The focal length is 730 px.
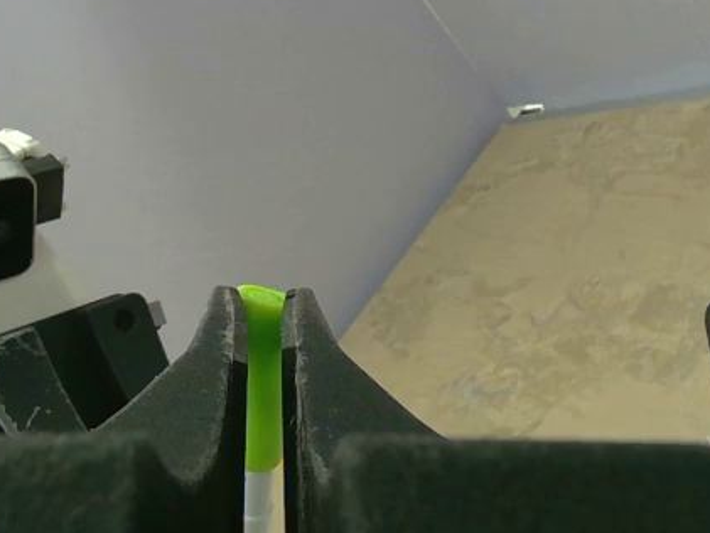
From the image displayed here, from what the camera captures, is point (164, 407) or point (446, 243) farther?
point (446, 243)

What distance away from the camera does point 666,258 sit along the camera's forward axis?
1.922 feet

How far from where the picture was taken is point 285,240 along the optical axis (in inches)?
31.50

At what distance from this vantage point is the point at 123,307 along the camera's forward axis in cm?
23.3

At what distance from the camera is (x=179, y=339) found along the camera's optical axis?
74.2 centimetres

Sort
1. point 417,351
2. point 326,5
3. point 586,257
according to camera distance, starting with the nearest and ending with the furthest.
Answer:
point 586,257
point 417,351
point 326,5

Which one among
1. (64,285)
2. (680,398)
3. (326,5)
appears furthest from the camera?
(326,5)

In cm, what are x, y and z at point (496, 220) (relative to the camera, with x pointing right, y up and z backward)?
(14.4, 4.9, -77.9)

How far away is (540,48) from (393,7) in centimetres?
17.4

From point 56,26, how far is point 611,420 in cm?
57.9

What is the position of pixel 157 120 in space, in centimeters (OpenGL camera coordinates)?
(-20.0, 14.7, -71.6)

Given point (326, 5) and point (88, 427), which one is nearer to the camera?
point (88, 427)

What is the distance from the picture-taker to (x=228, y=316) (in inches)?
4.79

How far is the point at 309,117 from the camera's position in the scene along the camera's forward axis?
31.77 inches

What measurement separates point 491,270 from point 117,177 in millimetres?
376

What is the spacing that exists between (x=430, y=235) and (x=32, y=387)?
66.7 cm

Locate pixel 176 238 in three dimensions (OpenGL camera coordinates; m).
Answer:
(-0.184, 0.028, -0.734)

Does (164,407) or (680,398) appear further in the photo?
(680,398)

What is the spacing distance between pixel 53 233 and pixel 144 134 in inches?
5.24

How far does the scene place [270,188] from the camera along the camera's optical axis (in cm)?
78.7

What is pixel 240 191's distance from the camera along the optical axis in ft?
2.519

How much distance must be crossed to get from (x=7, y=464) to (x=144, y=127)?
72.0cm

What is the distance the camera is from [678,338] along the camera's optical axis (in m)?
0.528
